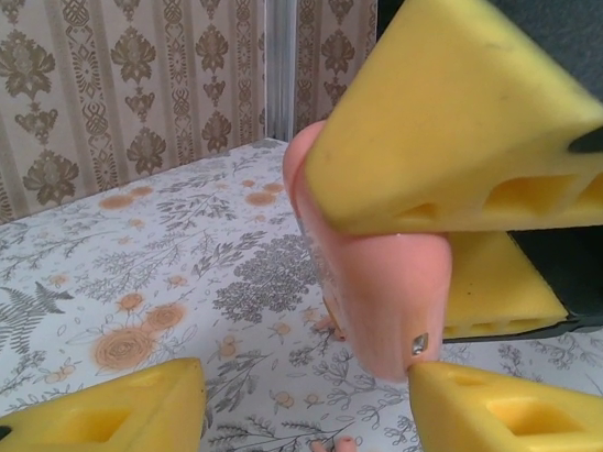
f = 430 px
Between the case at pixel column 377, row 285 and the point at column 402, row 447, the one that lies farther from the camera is the point at column 402, row 447.
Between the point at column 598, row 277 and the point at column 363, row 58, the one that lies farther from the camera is the point at column 363, row 58.
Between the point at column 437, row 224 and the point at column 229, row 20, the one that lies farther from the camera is the point at column 229, row 20.
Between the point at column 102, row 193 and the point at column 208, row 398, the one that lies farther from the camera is the point at column 102, row 193.
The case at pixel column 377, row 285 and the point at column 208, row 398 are 255 mm apart.
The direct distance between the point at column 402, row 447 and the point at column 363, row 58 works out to 606 mm.
